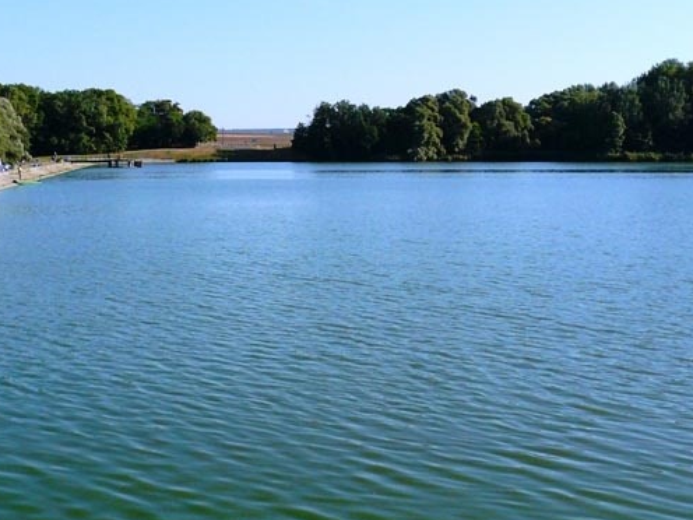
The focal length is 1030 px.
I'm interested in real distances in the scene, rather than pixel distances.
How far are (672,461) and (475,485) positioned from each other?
2374 mm

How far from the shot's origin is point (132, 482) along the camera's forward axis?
10236mm

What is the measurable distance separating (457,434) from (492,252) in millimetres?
21014

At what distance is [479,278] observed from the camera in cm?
2612

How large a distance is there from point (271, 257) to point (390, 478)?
847 inches

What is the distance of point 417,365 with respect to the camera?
1582 centimetres

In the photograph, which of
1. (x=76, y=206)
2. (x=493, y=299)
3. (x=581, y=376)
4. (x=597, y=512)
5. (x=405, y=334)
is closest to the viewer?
(x=597, y=512)

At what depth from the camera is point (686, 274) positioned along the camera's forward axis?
89.5 ft

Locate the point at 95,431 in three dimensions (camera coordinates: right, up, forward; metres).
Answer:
(-2.98, -2.03, 12.04)

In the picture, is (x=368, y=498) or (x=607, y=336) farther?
(x=607, y=336)

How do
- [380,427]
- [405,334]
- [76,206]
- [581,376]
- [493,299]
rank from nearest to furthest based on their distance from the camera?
[380,427]
[581,376]
[405,334]
[493,299]
[76,206]

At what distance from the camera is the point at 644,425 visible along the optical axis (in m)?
12.7

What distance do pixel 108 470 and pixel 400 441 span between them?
3.35m

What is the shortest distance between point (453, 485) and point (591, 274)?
1770cm

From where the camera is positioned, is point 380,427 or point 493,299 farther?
point 493,299

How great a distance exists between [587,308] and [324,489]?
41.3 feet

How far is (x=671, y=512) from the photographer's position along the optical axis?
9.79m

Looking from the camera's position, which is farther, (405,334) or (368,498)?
(405,334)

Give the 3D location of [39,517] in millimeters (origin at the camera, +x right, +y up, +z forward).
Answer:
(-2809, -2365, 9243)

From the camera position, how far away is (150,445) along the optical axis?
1150 cm

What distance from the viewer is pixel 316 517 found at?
30.8ft

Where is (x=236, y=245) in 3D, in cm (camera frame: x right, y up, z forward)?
(-387, 51, 3615)

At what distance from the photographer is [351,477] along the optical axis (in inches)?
416
